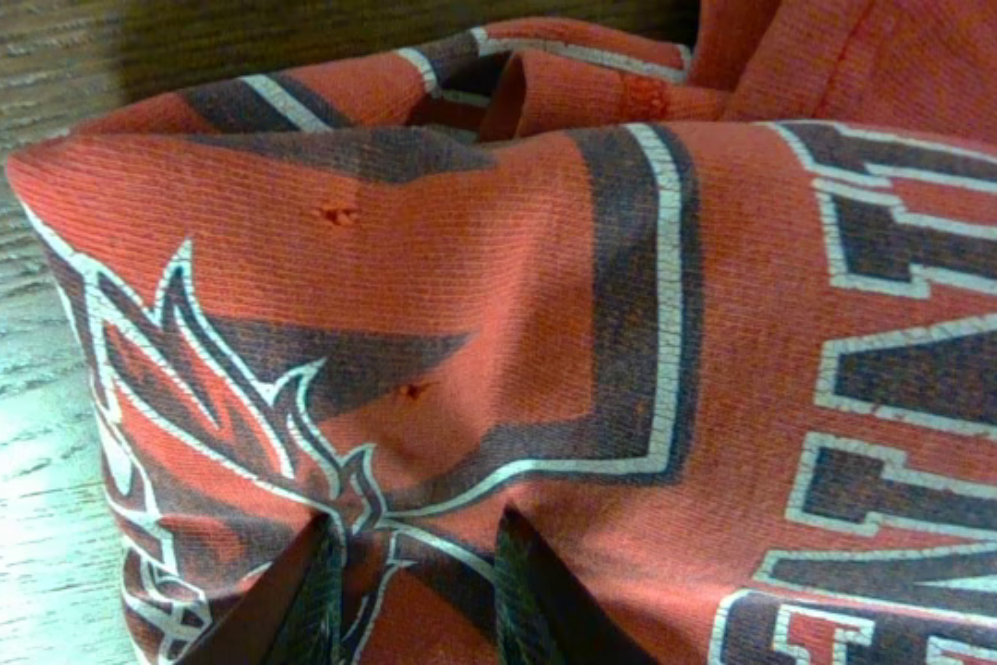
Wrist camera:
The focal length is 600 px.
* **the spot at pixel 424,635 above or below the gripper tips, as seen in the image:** Below.
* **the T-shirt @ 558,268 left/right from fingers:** 17 millimeters to the right.
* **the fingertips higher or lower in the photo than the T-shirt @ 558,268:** Lower.
